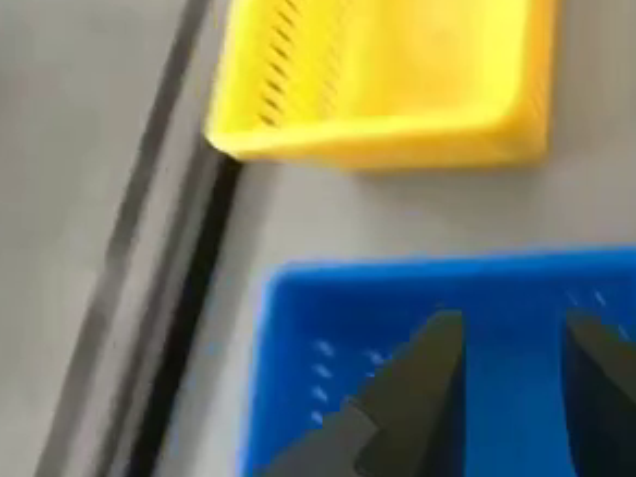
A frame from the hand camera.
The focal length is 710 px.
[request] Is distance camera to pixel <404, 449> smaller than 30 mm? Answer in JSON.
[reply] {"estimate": false}
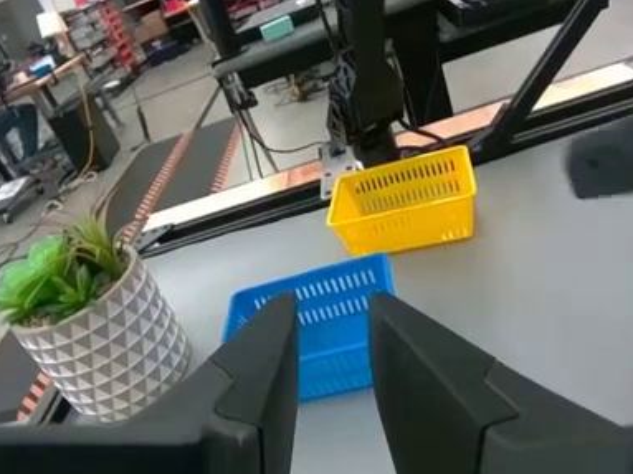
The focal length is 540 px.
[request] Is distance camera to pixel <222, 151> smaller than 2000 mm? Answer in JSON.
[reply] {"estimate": false}
